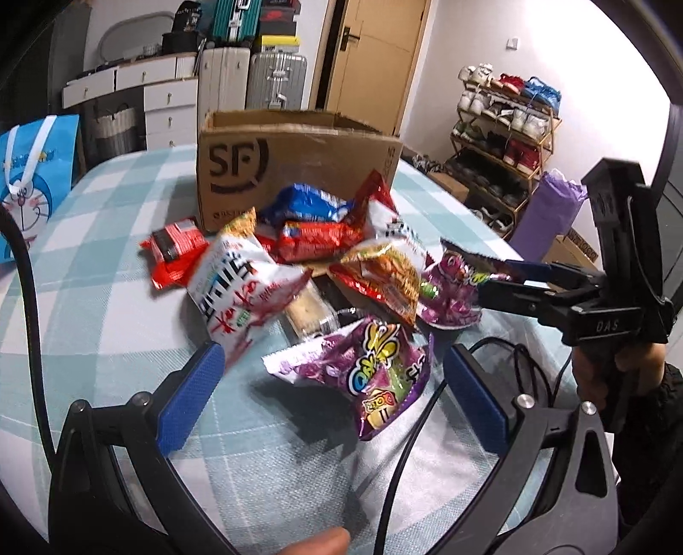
Query: the spot at pixel column 255, row 479 or the spot at pixel column 445, row 173 nearer to camera
A. the spot at pixel column 445, row 173
B. the spot at pixel column 255, row 479
Result: B
Query: the spot at pixel column 211, row 159 or the spot at pixel column 334, row 451 nearer to camera
A. the spot at pixel column 334, row 451
B. the spot at pixel column 211, row 159
Result: A
Query: the spot at pixel column 234, row 154 or the spot at pixel column 535, row 217 nearer to camera
A. the spot at pixel column 234, row 154
B. the spot at pixel column 535, row 217
Result: A
Query: Need depth of the spot at pixel column 192, row 103 from the camera.
A. 1435 millimeters
B. 2596 millimeters
Result: A
Query: Estimate the real-world distance between the spot at pixel column 445, row 173 and the spot at pixel column 192, row 103.
A. 2179 millimeters
B. 3844 millimeters
Result: A
